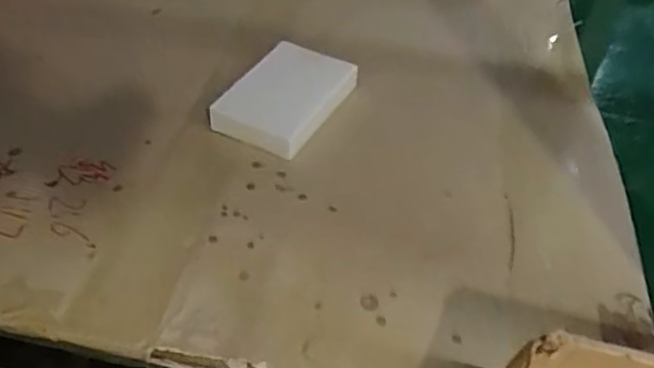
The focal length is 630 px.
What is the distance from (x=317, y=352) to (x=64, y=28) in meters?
0.562

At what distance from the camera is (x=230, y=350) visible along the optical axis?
13.51 inches

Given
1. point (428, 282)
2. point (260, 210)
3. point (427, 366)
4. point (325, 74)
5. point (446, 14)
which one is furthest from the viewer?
point (446, 14)

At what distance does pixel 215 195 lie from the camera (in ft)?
1.447

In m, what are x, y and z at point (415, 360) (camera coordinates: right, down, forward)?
(0.047, 0.095, 0.340)

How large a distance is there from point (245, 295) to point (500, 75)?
1.027 feet

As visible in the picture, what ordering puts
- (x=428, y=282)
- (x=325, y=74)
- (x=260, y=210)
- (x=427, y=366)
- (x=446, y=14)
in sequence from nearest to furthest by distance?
1. (x=427, y=366)
2. (x=428, y=282)
3. (x=260, y=210)
4. (x=325, y=74)
5. (x=446, y=14)

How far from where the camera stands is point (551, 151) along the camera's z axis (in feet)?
1.617

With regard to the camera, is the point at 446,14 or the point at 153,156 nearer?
the point at 153,156

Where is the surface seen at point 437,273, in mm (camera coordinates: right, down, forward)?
(68, 55, 388)

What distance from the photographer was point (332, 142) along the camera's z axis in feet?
1.587

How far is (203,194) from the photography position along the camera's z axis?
442 millimetres

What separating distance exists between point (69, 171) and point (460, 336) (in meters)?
0.293

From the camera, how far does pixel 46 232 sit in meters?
0.411

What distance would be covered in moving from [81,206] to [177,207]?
2.59 inches

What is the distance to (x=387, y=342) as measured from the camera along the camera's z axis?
0.349 meters

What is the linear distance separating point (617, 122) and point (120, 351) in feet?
1.387

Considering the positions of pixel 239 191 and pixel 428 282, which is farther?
pixel 239 191

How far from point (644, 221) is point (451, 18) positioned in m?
0.319

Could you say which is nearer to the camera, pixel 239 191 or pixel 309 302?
pixel 309 302

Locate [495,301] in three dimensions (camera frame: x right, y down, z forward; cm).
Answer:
(10.1, 7.1, 38.2)

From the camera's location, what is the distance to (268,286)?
383 millimetres

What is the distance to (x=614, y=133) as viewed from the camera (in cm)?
51.7
